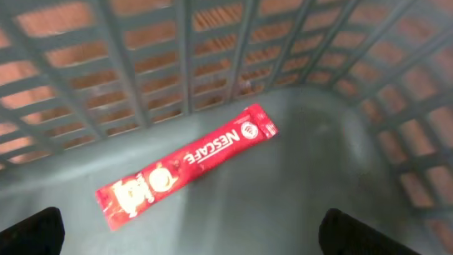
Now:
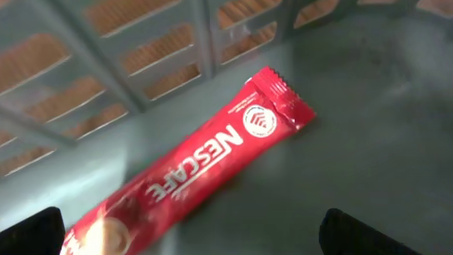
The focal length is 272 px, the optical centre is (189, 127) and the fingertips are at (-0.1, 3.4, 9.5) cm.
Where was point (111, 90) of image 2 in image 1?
[183, 100]
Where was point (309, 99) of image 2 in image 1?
[276, 124]
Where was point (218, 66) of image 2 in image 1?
[233, 97]
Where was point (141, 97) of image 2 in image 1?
[192, 107]
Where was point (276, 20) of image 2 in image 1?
[265, 82]
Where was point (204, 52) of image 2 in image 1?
[228, 90]
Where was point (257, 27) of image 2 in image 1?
[255, 83]
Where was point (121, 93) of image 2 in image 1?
[186, 102]
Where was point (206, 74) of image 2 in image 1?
[226, 101]
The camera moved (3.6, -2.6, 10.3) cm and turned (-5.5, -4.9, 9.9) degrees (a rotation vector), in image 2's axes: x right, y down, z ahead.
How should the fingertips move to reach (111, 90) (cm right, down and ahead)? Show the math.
Same point in image 1: (183, 100)
Lens distortion: small
Without the rotation = (183, 100) rotated by (5.5, 4.9, -9.9) degrees = (199, 73)
Shift in x = 199 - 111 = 88 px
Pixels from centre = 199 - 189 = 10 px
Depth = (focal length × move right - pixels from centre × move ahead) / shift = (272 × 3.6 - 10 × 10.3) / 88 = (979.2 - 103) / 88 = 876.2 / 88 = 10.0 cm
Right of the camera = (x - centre x) × depth / focal length = (111 - 189) × 10.0 / 272 = -2.9 cm
Down from the camera = (y - centre y) × depth / focal length = (90 - 127) × 10.0 / 272 = -1.4 cm
Offset = (right, down, depth) - fingertips = (-2.9, -1.4, 10.0) - (-0.1, 3.4, 9.5) = (-2.8, -4.8, 0.5) cm
Would the fingertips close on that exact spot? no
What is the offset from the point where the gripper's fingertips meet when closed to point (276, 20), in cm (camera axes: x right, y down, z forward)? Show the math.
Same point in image 1: (265, 82)
Lens distortion: small
Without the rotation = (265, 82) rotated by (5.5, 4.9, -9.9) degrees = (281, 38)
Shift in y = 38 - 20 = 18 px
Pixels from centre = 38 - 127 = -89 px
Depth = (focal length × move down - pixels from centre × move ahead) / shift = (272 × (-2.6) - (-89) × 10.3) / 18 = (-707.2 - (-916.7)) / 18 = 209.5 / 18 = 11.6 cm
Right of the camera = (x - centre x) × depth / focal length = (276 - 189) × 11.6 / 272 = 3.7 cm
Down from the camera = (y - centre y) × depth / focal length = (20 - 127) × 11.6 / 272 = -4.6 cm
Offset = (right, down, depth) - fingertips = (3.7, -4.6, 11.6) - (-0.1, 3.4, 9.5) = (3.8, -8.0, 2.1) cm
Would the fingertips close on that exact spot? no
